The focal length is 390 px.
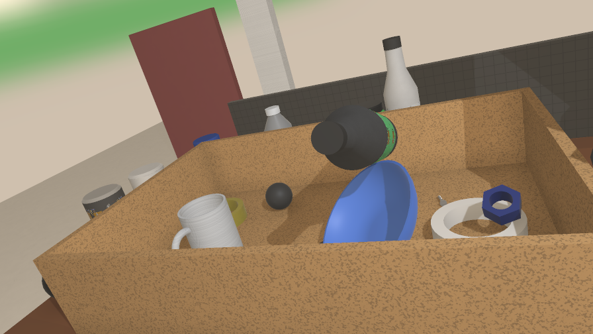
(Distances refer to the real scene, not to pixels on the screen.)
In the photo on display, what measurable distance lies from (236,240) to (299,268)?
23.3 centimetres

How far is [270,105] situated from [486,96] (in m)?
0.604

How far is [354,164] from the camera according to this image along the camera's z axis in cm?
44.2

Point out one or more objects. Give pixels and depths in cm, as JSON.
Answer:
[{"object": "nut", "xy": [501, 195], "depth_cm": 47.0}, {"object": "ball", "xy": [278, 195], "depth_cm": 67.4}, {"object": "bowl", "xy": [374, 207], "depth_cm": 51.6}, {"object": "bottle", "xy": [355, 137], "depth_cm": 39.5}]

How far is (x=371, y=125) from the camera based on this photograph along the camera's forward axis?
1.413 ft

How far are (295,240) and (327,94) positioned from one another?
514mm

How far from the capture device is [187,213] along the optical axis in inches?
22.74

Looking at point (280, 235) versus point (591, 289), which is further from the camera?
point (280, 235)

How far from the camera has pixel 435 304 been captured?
0.322 metres

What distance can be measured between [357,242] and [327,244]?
0.087 feet

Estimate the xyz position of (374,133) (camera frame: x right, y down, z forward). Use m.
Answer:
(0.086, -0.037, 0.431)

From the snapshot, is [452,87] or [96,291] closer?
[96,291]

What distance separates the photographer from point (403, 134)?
669mm

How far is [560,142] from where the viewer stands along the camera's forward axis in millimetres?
404

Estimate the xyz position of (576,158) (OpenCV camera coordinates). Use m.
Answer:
(0.260, -0.008, 0.366)

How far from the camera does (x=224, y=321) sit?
41.6cm

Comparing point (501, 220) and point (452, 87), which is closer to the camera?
point (501, 220)

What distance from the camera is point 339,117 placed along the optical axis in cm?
42.7
